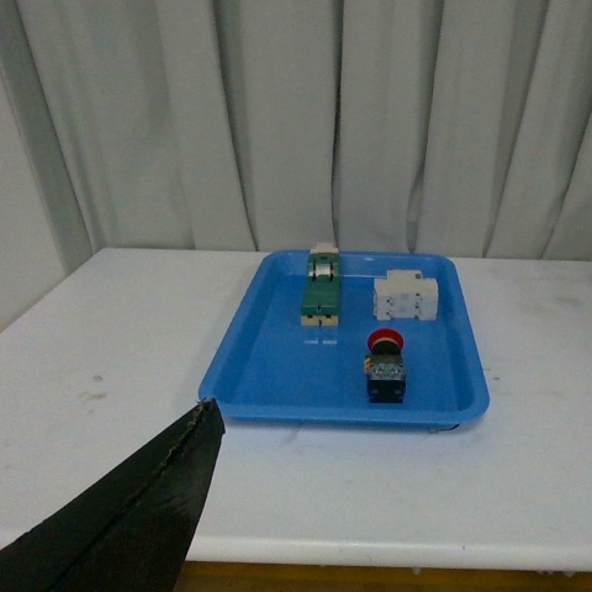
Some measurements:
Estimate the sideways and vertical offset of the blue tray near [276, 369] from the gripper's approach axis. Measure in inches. 4.1 in left, then 9.9 in down
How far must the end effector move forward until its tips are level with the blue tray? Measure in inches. 13.3 in
